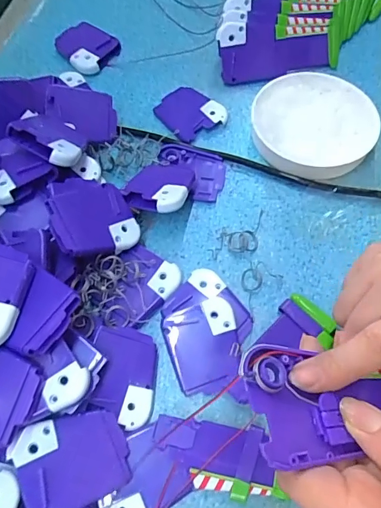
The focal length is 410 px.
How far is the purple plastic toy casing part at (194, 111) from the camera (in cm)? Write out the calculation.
Opposite edges: (173, 91), (212, 129)
True size ~ 5.2 cm
Size in the image = sqrt((212 - 173)**2 + (129 - 91)**2) = 54 px
Distance from the camera = focal length * true size / size in the image = 410 * 5.2 / 54 = 39.5 cm
